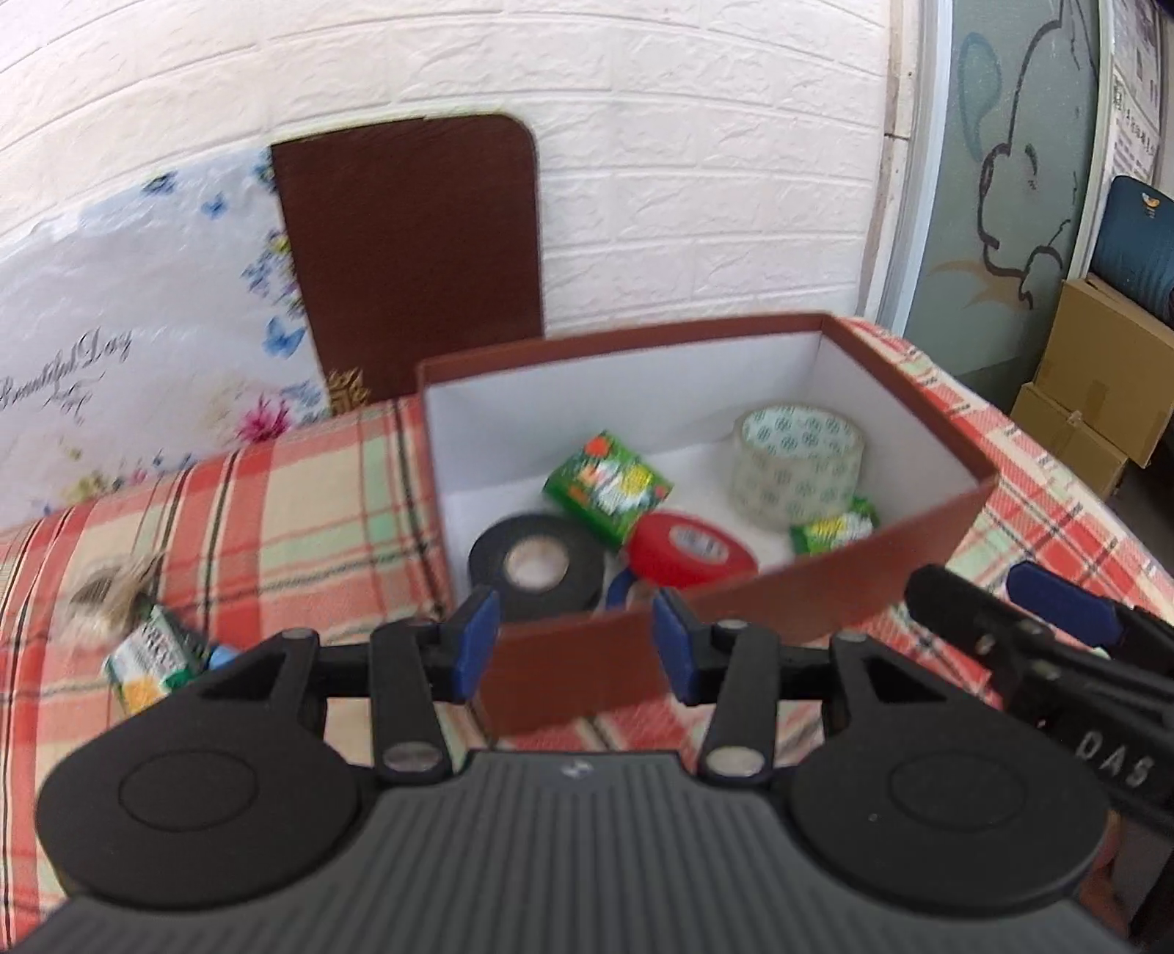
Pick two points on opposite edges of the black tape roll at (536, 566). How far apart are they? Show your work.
Physical size ≈ 7.3 cm
Edge pixels: (469, 570), (604, 563)
Size in pixels = √((604 − 469)² + (570 − 563)²) = 135 px
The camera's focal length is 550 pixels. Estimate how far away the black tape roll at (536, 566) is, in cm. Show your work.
Depth = focal length × physical size ÷ size in pixels = 550 × 7.3 ÷ 135 = 29.7 cm
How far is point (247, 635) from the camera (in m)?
0.27
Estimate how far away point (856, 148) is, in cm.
51.1
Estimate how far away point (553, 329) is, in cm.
51.2
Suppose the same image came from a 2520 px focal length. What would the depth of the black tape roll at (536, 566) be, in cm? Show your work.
Depth = focal length × physical size ÷ size in pixels = 2520 × 7.3 ÷ 135 = 136.3 cm
